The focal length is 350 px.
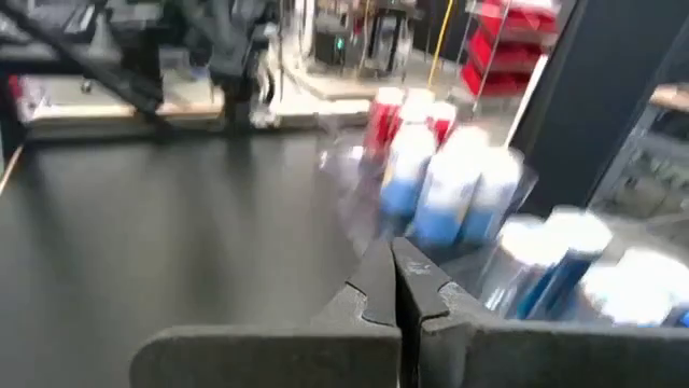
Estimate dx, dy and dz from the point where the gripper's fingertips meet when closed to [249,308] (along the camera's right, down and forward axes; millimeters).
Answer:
(-110, 97, 248)

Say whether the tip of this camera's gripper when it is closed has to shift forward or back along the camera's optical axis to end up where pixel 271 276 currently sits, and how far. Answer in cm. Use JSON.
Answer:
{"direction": "forward", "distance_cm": 29.1}

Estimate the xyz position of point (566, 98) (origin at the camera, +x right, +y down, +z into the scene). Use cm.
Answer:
(88.2, -38.7, 138.5)

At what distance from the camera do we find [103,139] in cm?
62.7

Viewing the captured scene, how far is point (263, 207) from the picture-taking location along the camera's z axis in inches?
20.09

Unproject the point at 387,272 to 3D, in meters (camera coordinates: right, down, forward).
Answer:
(0.010, 0.018, 0.082)

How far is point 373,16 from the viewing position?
3.990 metres

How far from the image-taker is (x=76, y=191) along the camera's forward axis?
1.581ft

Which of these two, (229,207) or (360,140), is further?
(360,140)

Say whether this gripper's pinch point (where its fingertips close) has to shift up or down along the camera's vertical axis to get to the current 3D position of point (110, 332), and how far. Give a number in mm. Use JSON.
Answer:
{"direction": "down", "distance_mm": 105}

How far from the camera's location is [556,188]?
1576mm

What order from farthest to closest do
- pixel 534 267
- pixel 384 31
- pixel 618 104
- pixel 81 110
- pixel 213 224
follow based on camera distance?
pixel 384 31
pixel 618 104
pixel 81 110
pixel 213 224
pixel 534 267

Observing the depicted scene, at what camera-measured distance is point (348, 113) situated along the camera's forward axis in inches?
33.37

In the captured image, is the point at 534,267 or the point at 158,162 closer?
the point at 534,267

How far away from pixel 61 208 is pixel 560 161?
1698 millimetres

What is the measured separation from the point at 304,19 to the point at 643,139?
141.95 inches

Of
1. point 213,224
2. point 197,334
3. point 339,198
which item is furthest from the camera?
point 339,198

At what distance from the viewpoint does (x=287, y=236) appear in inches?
18.27

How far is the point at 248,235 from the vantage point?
45.2 centimetres

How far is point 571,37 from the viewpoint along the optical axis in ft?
4.165

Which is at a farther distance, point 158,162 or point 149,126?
point 149,126

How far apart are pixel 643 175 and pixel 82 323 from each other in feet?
11.078

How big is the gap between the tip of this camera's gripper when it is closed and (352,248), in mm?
355

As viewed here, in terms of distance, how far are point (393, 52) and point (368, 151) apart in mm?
3834

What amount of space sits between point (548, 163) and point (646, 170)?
173.8 cm

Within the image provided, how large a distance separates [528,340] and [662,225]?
323.2 cm

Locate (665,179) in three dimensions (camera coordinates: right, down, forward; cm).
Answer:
(233.4, -11.8, 252.6)
